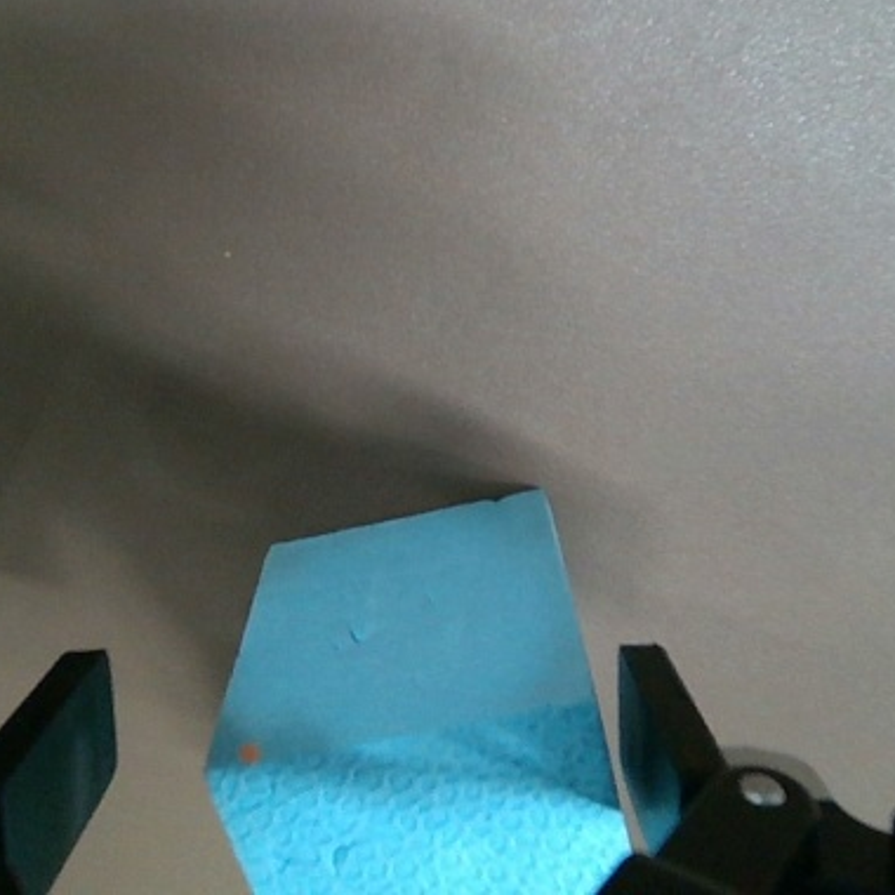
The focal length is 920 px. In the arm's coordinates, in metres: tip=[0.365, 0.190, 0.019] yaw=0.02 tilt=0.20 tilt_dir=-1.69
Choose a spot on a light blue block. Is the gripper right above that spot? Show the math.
Light blue block: pixel (418, 695)
Where the gripper would land: (367, 665)
Offset right in the image ~ 0.009 m
Offset up in the image ~ 0.019 m (measured parallel to the ground, though from here the point appears below the landing spot)
Image right, in the arm's axes = (cos(yaw), sin(yaw)) = (cos(0.02), sin(0.02)) = (1.000, 0.020)
Image up, in the arm's axes = (-sin(yaw), cos(yaw)) = (-0.020, 1.000)
Move = offset right * image right + offset up * image up = 0.009 * (1.000, 0.020) + 0.019 * (-0.020, 1.000) = (0.009, 0.019) m
New position = tip + move = (0.365, 0.190) + (0.009, 0.019) = (0.374, 0.209) m
Length of the move = sqrt(0.009**2 + 0.019**2) = 0.021 m
Lined up (within 0.02 m)? 0.021 >= 0.02, so no
